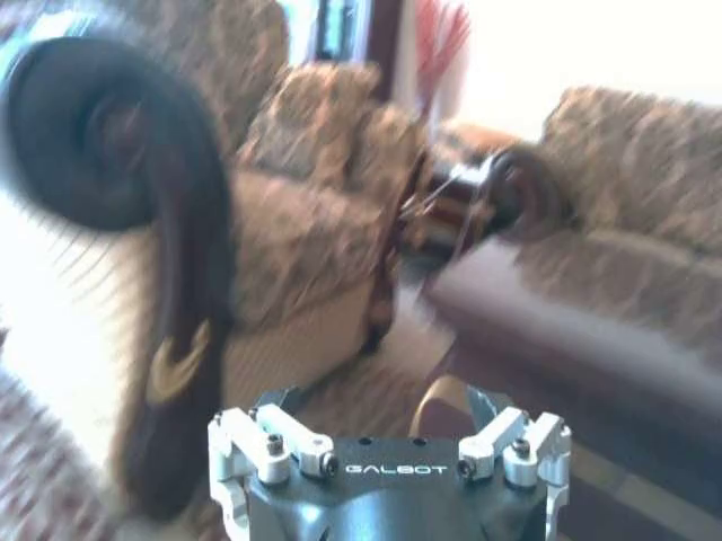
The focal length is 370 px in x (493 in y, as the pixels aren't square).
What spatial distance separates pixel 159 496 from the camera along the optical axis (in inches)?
28.76

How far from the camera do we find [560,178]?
153.2cm

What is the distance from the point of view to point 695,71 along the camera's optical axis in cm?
190.4

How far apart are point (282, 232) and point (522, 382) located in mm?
535

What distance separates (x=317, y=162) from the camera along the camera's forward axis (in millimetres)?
1213

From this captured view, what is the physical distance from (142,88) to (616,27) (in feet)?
8.033

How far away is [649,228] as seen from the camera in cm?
176.9

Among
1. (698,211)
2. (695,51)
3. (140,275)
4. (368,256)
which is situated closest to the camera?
(140,275)

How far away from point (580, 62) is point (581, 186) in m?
0.943

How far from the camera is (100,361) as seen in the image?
0.695m

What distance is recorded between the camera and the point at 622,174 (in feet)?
5.994

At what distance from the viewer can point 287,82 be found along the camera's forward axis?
135.1 cm

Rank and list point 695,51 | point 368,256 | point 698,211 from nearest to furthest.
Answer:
1. point 368,256
2. point 698,211
3. point 695,51

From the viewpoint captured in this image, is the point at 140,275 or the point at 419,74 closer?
the point at 140,275

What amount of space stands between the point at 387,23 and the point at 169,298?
2.376 meters

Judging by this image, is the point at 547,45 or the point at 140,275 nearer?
the point at 140,275

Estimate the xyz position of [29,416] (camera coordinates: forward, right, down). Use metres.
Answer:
(0.854, -0.777, 0.255)

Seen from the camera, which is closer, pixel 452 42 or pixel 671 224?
pixel 671 224

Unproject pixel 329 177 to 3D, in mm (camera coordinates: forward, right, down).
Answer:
(1194, -109, -230)

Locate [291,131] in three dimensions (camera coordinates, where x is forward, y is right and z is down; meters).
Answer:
(1.264, -0.247, -0.362)

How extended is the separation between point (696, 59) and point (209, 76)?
7.773 feet

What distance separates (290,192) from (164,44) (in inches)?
20.08

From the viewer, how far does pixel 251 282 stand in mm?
767
